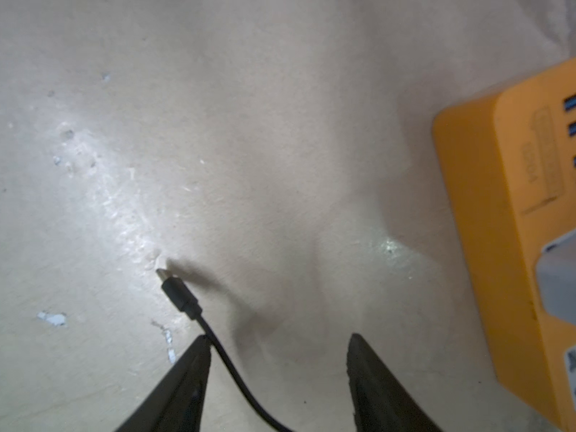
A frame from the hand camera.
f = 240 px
> Any idea how far the surface at column 491, row 413 is from the surface at column 84, row 113?
A. 14cm
B. 7cm
C. 27cm
C.
> Where along the depth axis is the surface at column 291, row 136, counting from the camera?
A. 3cm
B. 5cm
C. 11cm
D. 1cm
C.
> Distance of the surface at column 491, row 413 from the lens?
A. 16cm
B. 149cm
C. 70cm
D. 33cm
A.
> How far does the camera sit from the surface at column 84, row 113?
A. 16cm
B. 9cm
C. 48cm
D. 28cm
B.
> What's the range from the camera to the surface at column 311, row 197?
A. 6cm
B. 12cm
B.
> camera to the surface at column 557, row 131 distance pls
A. 21cm
B. 5cm
C. 10cm
C.
